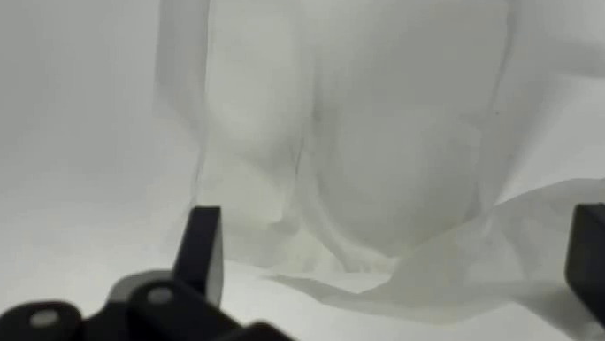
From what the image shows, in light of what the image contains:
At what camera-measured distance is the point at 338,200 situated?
271 mm

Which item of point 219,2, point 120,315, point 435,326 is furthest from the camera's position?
point 435,326

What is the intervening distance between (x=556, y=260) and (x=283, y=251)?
0.105 metres

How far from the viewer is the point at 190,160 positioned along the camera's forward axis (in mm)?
255

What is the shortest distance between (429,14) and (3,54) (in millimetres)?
160

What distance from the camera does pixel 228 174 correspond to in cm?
25.9

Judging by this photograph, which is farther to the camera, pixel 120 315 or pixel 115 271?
pixel 115 271

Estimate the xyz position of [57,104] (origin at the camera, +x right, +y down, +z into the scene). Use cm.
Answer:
(-9.2, -2.5, 24.0)

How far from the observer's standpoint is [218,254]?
0.476 feet

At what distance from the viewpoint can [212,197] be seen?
0.262m

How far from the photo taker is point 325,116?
25.7 cm

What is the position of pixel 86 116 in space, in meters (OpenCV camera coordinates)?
(-0.082, -0.021, 0.243)

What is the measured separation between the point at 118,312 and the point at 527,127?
0.672 feet

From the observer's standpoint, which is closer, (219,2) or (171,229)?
(219,2)

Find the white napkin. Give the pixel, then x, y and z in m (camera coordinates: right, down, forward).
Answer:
(362,86), at (0.023, -0.033, 0.255)

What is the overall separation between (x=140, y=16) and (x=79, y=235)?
9.1 cm

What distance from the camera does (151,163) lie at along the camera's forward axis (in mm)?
253

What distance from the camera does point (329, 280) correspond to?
27.2 centimetres
